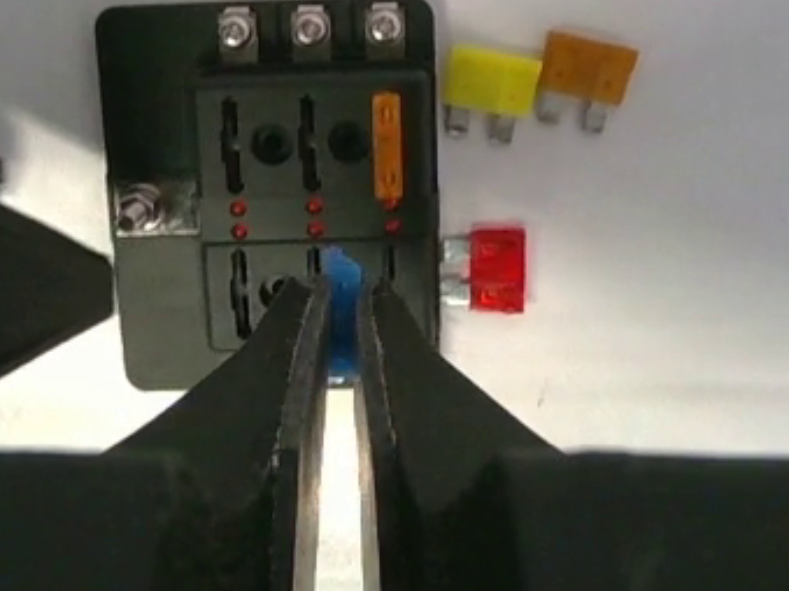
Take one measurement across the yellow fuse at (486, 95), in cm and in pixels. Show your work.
Real span: about 1.8 cm
Opposite edges: (446, 88), (531, 103)
Span in the image = sqrt((531 - 446)^2 + (103 - 88)^2) = 86 px
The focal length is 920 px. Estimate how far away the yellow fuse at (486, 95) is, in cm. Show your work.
Depth = focal length * real span / span in the image = 920 * 1.8 / 86 = 19.3 cm
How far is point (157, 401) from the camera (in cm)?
21.0
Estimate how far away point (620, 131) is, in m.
0.19
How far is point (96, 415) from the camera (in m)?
0.21
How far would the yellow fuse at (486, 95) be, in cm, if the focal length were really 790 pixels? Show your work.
Depth = focal length * real span / span in the image = 790 * 1.8 / 86 = 16.5 cm
